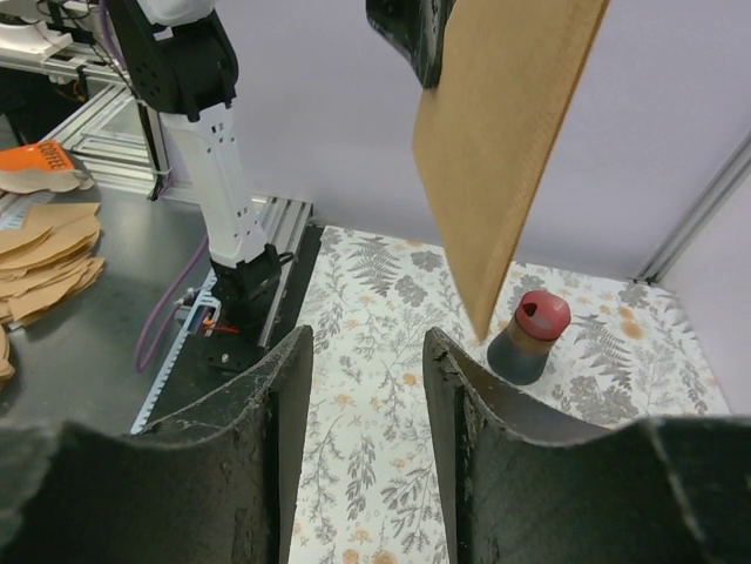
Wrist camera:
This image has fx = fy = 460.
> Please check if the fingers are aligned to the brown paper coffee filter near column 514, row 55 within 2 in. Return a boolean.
False
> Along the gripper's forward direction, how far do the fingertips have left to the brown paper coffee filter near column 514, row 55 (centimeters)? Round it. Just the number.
3
